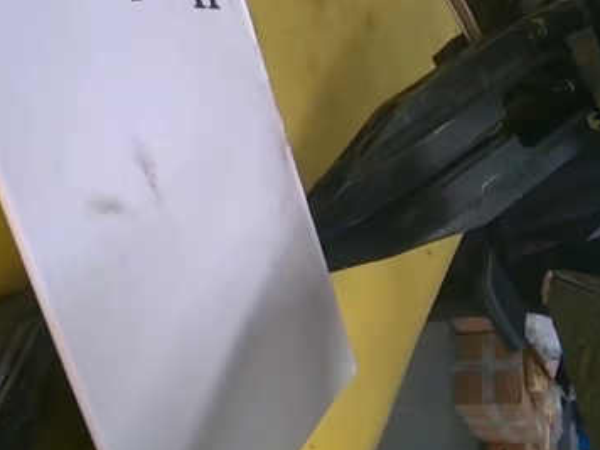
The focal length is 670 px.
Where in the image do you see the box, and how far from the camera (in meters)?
(150, 174), 0.083 meters

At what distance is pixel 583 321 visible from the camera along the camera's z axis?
0.296 feet

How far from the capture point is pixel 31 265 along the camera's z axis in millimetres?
61

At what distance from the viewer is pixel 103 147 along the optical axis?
7.4 centimetres

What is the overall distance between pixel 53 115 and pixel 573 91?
0.373 feet

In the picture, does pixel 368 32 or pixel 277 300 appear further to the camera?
pixel 368 32

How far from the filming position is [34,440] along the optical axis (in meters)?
0.062

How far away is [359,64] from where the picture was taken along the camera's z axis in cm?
19.0

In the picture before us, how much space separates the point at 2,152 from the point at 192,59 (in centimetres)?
4.2

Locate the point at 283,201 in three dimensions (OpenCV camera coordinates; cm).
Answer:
(-0.3, -0.4, 11.2)

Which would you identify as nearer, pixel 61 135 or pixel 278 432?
pixel 61 135

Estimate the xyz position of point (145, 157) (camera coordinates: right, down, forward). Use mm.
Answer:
(-19, -8, 83)

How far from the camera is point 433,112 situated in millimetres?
134

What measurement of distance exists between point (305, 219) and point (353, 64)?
3.29 inches

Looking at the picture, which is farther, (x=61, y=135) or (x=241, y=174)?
(x=241, y=174)

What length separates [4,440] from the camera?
0.189ft

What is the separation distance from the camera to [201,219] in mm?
92
